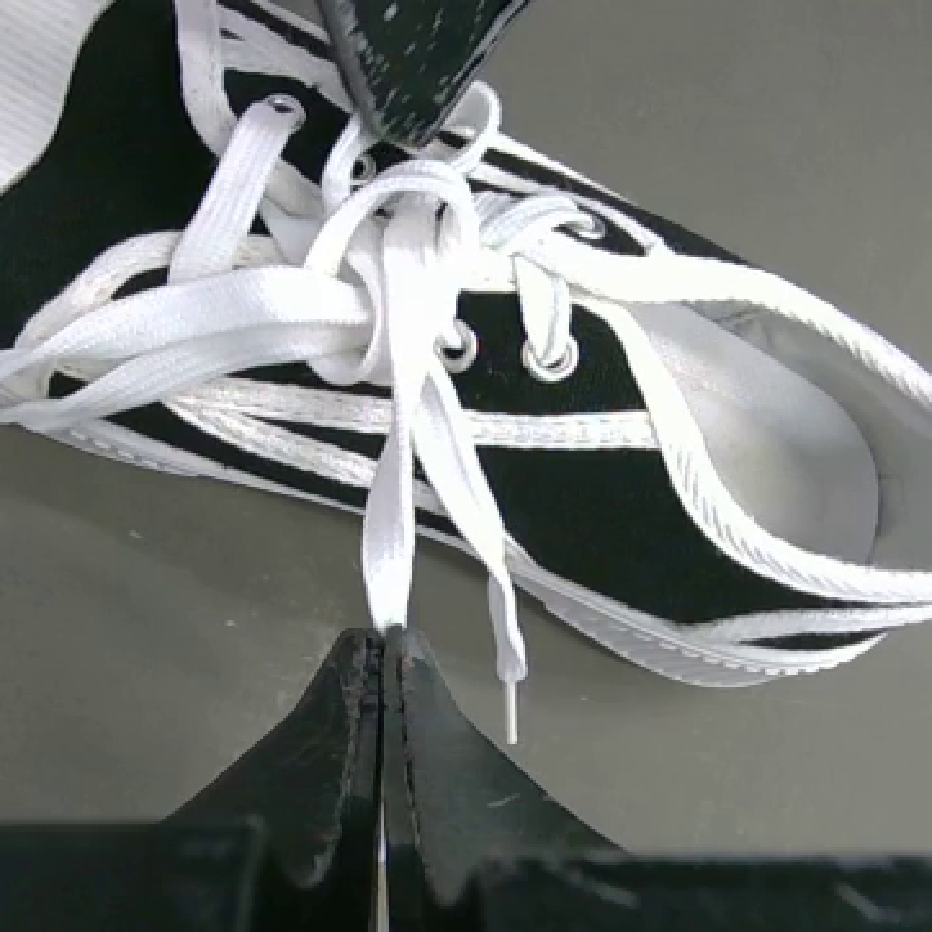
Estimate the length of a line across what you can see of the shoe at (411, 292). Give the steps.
Actual size ≈ 8.1 cm
Edges: (325, 503), (494, 93)
Size in pixels = √((494 - 325)² + (503 - 93)²) = 443 px
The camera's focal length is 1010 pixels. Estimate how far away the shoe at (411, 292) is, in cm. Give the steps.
Depth = focal length · actual size / size in pixels = 1010 · 8.1 / 443 = 18.5 cm
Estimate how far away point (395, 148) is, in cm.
17.6
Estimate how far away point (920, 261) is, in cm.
28.3
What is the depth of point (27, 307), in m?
0.168
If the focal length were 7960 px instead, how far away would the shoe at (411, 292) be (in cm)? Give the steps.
Depth = focal length · actual size / size in pixels = 7960 · 8.1 / 443 = 145.5 cm
